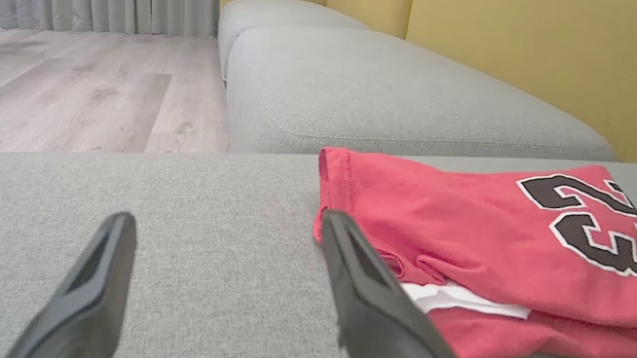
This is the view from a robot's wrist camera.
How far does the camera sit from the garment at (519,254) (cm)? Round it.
Around 30 cm.
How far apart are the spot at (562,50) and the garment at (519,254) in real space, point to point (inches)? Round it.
32 in or so.
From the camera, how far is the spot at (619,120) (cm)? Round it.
Maybe 85 cm.
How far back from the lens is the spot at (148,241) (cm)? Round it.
The camera is 29 cm from the spot at (148,241).
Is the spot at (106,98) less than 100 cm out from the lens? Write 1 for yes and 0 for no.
0
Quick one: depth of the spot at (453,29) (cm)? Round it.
The spot at (453,29) sits about 140 cm away.
